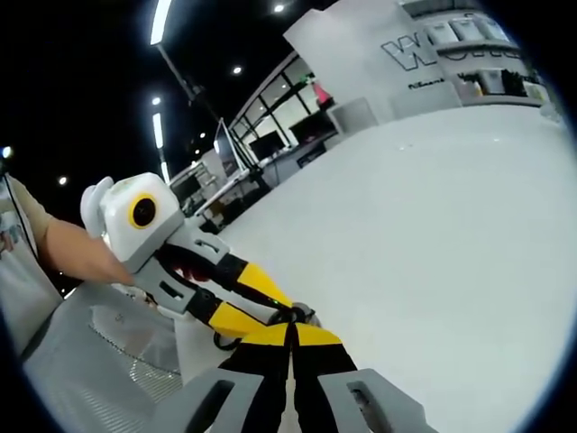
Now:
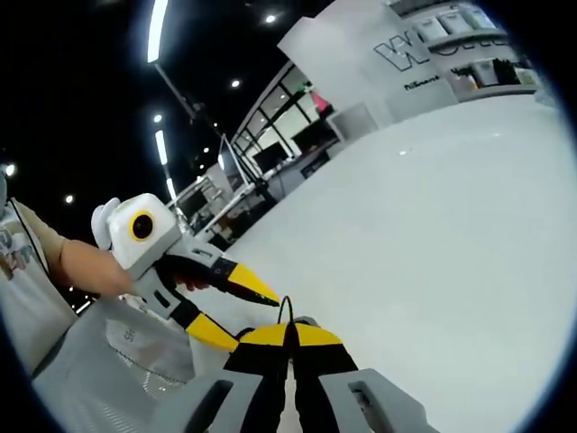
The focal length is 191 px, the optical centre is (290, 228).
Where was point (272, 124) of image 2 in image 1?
[271, 113]
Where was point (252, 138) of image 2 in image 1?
[250, 125]
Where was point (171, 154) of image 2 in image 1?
[167, 138]
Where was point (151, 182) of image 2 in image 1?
[146, 165]
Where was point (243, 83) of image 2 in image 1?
[245, 70]
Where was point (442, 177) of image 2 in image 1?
[443, 175]
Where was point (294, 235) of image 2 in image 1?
[288, 223]
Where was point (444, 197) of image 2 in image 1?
[444, 194]
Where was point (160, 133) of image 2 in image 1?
[157, 115]
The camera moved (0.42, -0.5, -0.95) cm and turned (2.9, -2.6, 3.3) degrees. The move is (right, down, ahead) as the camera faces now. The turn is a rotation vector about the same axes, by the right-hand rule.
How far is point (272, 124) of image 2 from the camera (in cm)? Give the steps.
Match in image 1: (271, 113)
Lens distortion: too large to triangulate
Depth by eye ≈ 338.0 cm
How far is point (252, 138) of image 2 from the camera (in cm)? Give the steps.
Match in image 1: (250, 125)
Lens distortion: too large to triangulate
Depth by eye ≈ 381.9 cm
